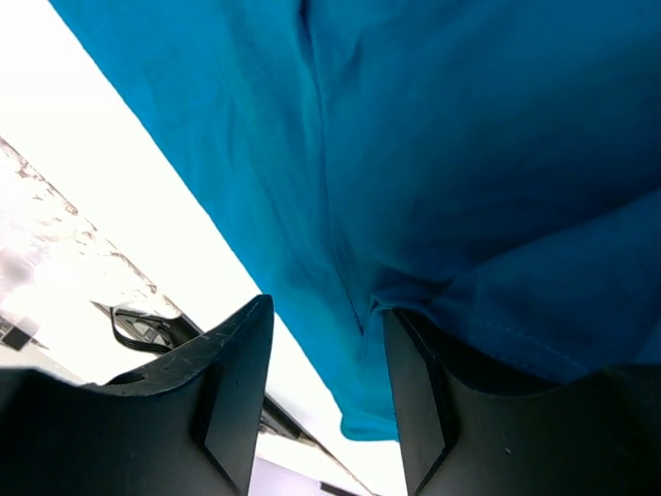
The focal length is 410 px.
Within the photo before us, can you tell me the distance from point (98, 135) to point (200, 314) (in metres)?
0.126

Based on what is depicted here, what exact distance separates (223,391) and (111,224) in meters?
0.147

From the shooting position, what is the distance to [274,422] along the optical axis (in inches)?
13.68

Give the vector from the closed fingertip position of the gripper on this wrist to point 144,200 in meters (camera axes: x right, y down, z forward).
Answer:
(-0.075, -0.039, 0.017)

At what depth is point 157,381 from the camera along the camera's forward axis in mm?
70

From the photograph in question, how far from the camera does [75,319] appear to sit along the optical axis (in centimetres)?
39.5

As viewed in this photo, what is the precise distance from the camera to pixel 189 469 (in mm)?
67

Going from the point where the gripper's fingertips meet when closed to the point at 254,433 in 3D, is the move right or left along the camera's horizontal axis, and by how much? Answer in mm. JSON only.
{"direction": "left", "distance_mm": 21}

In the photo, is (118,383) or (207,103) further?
(207,103)

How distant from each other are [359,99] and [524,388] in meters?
0.064

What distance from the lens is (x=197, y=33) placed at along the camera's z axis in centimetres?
9.4

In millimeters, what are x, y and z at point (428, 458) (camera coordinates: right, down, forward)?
(21, 43, 82)

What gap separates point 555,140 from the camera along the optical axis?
0.080m

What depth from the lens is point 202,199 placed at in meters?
0.143

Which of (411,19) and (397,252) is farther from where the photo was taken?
(397,252)

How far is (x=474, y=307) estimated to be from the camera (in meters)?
0.114

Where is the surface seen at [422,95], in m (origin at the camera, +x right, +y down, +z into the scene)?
(0.020, -0.031, 0.082)

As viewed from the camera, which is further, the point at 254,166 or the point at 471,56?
the point at 254,166

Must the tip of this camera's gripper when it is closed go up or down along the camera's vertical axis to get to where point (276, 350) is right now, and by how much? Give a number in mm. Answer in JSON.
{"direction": "down", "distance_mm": 40}

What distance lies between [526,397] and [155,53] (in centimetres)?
11.1

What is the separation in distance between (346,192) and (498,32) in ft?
0.175

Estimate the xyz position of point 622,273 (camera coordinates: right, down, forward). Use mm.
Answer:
(64, 6, 87)

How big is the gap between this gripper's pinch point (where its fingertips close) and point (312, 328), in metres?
0.036

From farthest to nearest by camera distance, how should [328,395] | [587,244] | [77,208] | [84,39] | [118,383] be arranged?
[328,395] > [77,208] > [84,39] > [587,244] > [118,383]

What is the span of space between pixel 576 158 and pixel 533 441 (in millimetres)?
59

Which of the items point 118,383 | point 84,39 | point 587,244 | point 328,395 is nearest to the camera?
point 118,383

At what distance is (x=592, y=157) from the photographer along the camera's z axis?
79 millimetres
